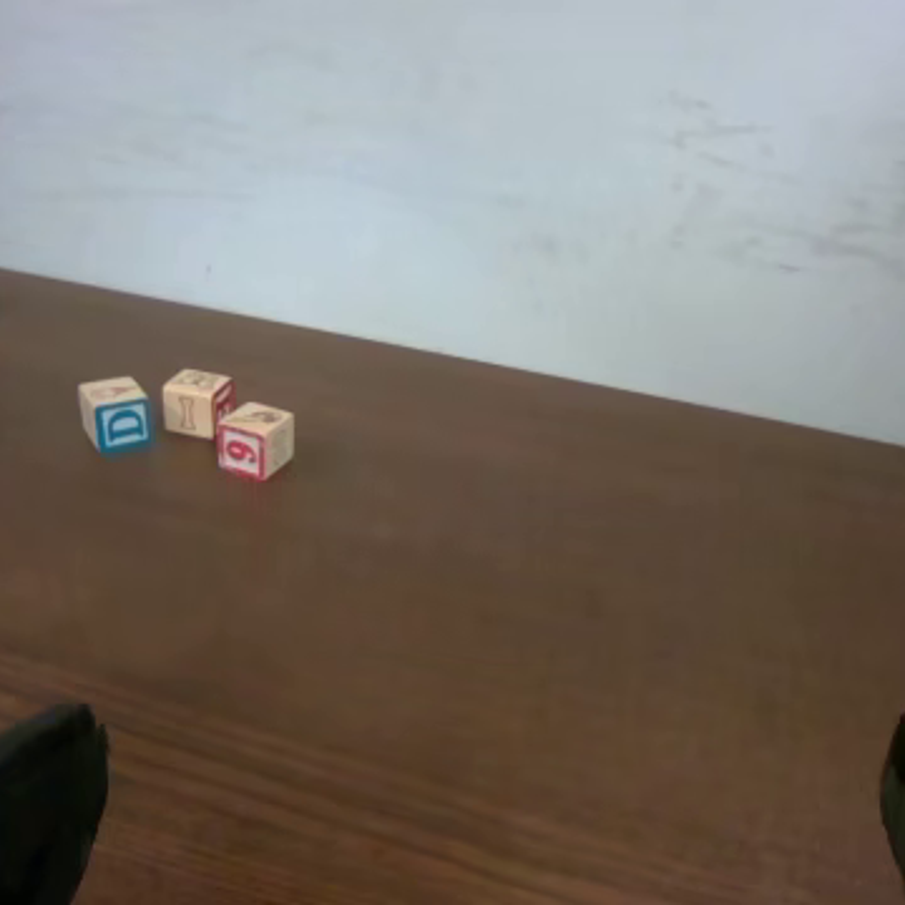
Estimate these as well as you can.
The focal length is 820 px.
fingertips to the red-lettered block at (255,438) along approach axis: 33.5 centimetres.
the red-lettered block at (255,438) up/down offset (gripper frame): Down by 10.8 centimetres.
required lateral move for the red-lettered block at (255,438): Left.
